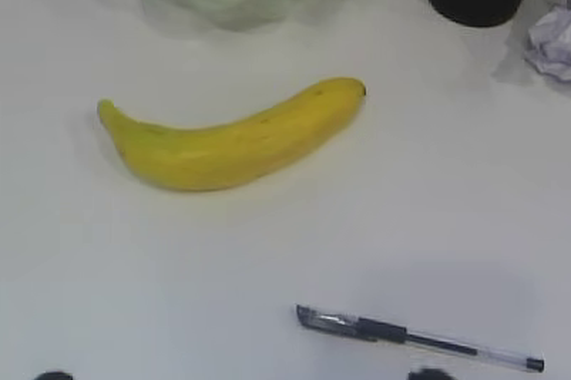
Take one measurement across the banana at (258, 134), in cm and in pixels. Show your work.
Physical size ≈ 16.0 cm
Edge pixels: (117, 148), (343, 127)
Apparent size = √((343 - 117)² + (148 - 127)²) = 227 px
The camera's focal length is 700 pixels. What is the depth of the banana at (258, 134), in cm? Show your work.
Depth = focal length · physical size / apparent size = 700 · 16.0 / 227 = 49.3 cm
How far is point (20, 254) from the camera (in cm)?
45.0
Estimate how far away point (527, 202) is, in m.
0.490
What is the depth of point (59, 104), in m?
0.517
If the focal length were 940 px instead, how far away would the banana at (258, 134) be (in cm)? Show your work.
Depth = focal length · physical size / apparent size = 940 · 16.0 / 227 = 66.3 cm
